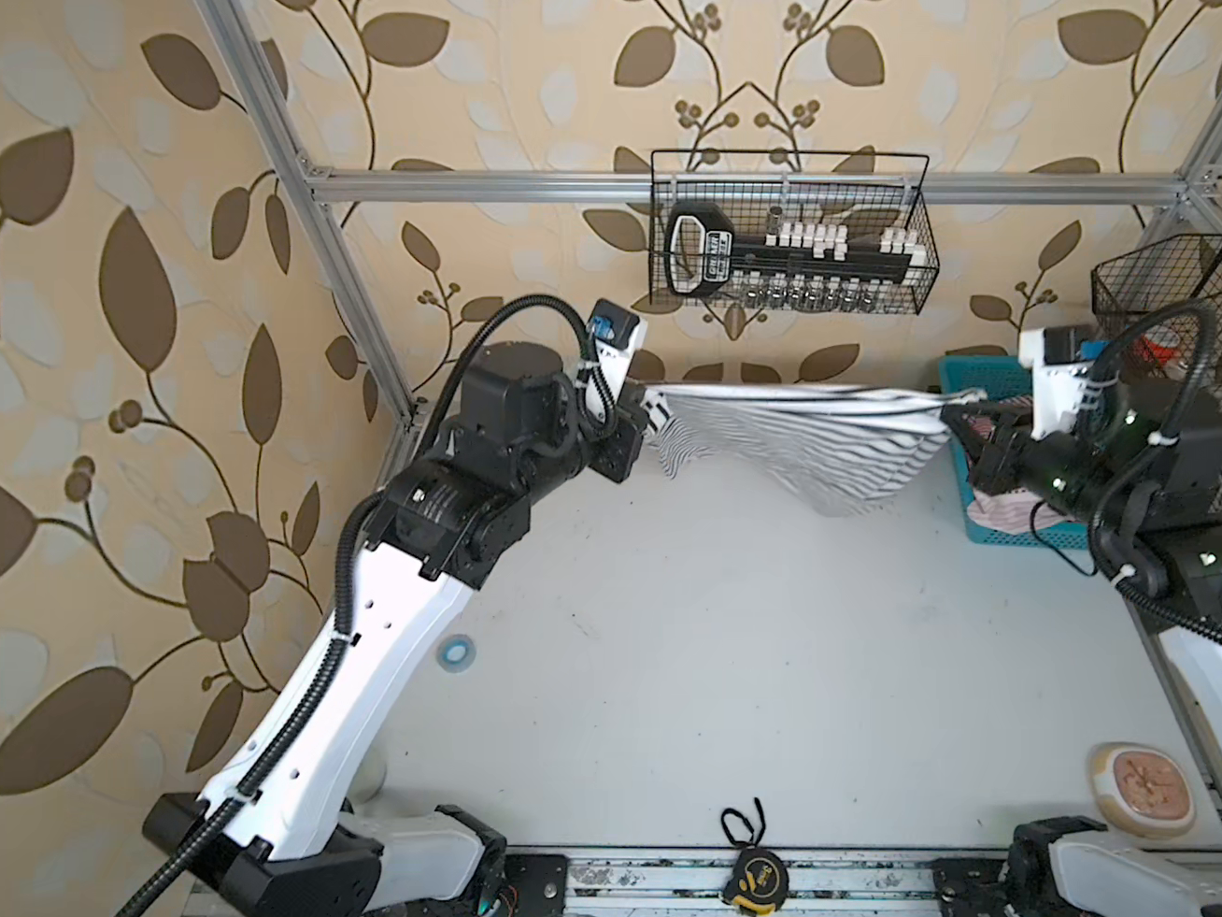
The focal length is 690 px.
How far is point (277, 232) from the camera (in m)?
0.91
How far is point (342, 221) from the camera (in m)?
0.99
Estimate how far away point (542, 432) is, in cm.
48.3
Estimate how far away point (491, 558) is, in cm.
45.5
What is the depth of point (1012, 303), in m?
1.10
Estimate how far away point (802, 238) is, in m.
0.84
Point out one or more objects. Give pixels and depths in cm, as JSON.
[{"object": "aluminium frame back bar", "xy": [307, 188], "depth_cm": 92.8}]
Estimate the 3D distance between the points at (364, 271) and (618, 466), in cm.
72.0
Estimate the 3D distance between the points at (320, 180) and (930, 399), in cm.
83.0
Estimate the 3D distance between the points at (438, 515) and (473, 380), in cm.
9.1
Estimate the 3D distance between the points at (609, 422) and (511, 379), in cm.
10.5
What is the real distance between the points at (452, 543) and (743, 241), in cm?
57.1
